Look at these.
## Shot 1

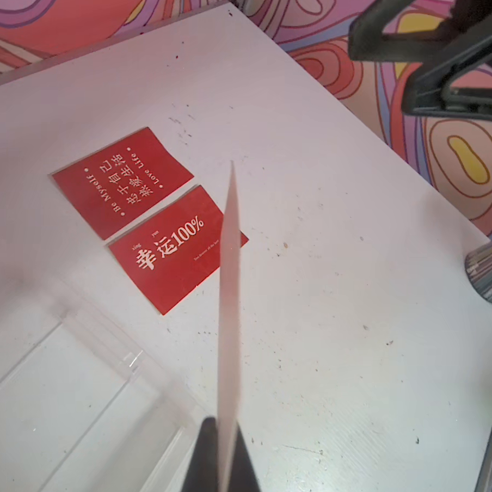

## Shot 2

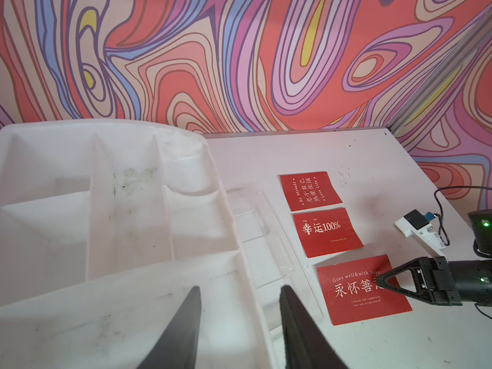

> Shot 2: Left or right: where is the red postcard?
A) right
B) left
A
